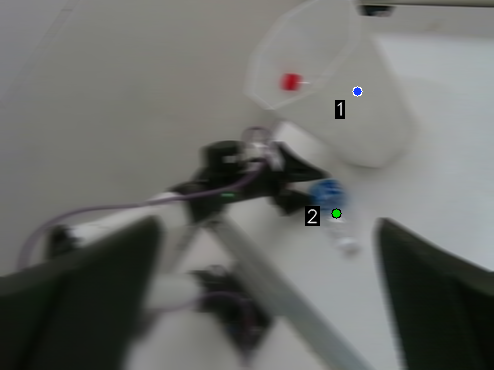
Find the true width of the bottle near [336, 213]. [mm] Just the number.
74
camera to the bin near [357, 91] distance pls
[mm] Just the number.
555
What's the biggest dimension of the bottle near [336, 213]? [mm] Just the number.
153
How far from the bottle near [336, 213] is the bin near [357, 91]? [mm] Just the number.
269
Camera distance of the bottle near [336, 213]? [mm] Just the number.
731
